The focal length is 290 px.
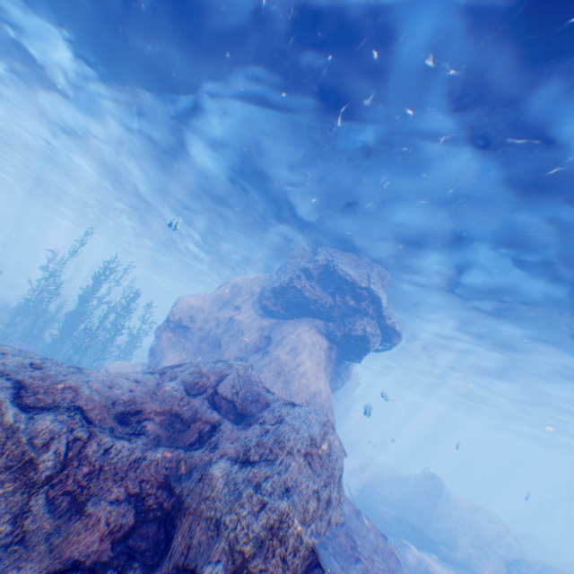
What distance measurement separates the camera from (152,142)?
13.5 metres

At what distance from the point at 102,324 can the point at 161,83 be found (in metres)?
12.0

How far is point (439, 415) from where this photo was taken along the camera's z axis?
68438 millimetres

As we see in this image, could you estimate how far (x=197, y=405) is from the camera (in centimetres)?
605

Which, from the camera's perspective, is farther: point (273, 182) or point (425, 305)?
point (425, 305)

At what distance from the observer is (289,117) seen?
8820 millimetres

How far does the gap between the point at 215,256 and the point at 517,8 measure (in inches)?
947

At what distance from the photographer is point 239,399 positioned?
7059 mm

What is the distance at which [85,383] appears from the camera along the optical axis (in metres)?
4.96

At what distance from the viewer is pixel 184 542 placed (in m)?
3.62

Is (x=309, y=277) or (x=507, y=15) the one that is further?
(x=309, y=277)

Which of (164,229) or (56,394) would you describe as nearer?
(56,394)

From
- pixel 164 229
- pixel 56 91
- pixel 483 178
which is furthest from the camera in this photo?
pixel 164 229

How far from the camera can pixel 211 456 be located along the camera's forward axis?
448 cm

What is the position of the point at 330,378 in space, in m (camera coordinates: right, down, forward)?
(2.42, 5.11, 15.97)

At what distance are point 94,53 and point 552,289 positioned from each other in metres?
18.5

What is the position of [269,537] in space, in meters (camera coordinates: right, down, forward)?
(-0.23, 3.31, 3.79)

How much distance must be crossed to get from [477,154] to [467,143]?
423mm

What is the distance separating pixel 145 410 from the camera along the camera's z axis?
5312mm

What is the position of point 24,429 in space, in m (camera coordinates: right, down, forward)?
(-3.39, 1.84, 3.71)

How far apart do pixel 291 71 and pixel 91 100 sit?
1039 cm

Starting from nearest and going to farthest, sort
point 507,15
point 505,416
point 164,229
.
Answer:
point 507,15
point 164,229
point 505,416

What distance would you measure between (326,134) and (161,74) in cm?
588
